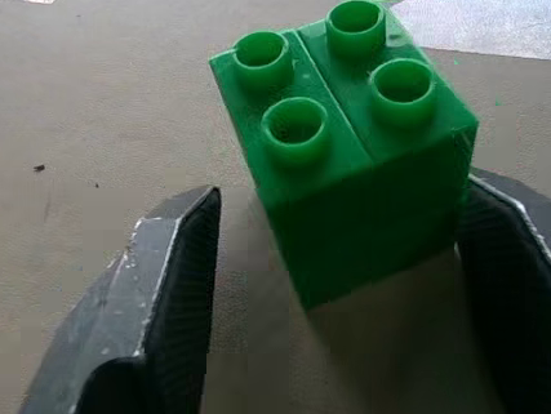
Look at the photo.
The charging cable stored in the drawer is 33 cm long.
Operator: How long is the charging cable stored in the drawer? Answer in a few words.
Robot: 33 cm long
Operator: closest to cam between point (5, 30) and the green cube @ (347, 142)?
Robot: The green cube @ (347, 142).
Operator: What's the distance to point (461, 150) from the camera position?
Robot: Around 78mm.
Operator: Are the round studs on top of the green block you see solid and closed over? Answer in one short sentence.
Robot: No, the studs are hollow and open at the top.
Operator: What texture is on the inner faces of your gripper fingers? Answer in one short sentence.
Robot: The inner faces have a pattern of fine ridges.
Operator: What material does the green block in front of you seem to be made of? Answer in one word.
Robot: Plastic
